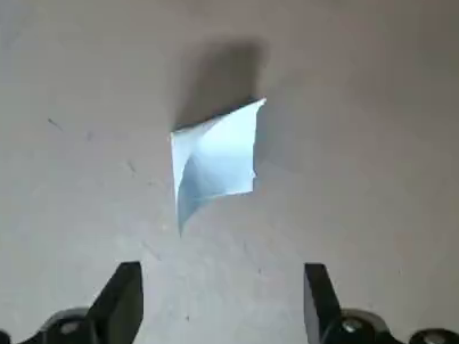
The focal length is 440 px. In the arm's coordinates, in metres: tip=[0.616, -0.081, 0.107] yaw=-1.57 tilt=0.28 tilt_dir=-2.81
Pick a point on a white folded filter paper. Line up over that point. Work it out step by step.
White folded filter paper: at (218, 158)
Going straight down, the gripper lands at: (218, 165)
Error right in the image ≈ 0.000 m
Error up in the image ≈ 0.004 m
Image right, in the arm's axes = (cos(yaw), sin(yaw)) = (cos(-1.57), sin(-1.57)) = (0.001, -1.000)
Image up, in the arm's axes = (-sin(yaw), cos(yaw)) = (1.000, 0.001)
Move = error right * image right + error up * image up = 0.000 * (0.001, -1.000) + 0.004 * (1.000, 0.001) = (0.004, 0.000) m
New position = tip + move = (0.616, -0.081) + (0.004, 0.000) = (0.620, -0.081) m
Length of the move = sqrt(0.004^2 + 0.000^2) = 0.004 m
Lined up to begin with (within 0.02 m)? 0.004 < 0.02, so yes
